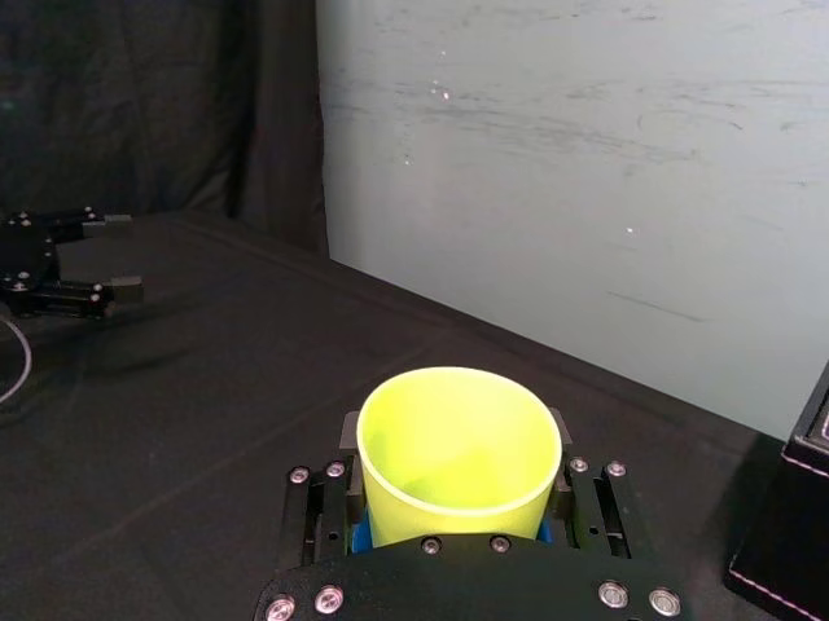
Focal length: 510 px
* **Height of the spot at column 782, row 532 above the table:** 4.8 centimetres
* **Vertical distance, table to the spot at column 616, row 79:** 21.3 centimetres
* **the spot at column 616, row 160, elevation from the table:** 12.4 centimetres
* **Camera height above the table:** 23.0 centimetres
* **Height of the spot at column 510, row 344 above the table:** 0.0 centimetres
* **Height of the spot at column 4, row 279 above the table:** 10.2 centimetres
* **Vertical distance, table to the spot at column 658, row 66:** 22.8 centimetres
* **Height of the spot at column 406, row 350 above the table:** 0.0 centimetres
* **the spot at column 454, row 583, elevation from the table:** 13.9 centimetres
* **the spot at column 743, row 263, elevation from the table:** 3.6 centimetres
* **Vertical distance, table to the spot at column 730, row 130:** 16.9 centimetres
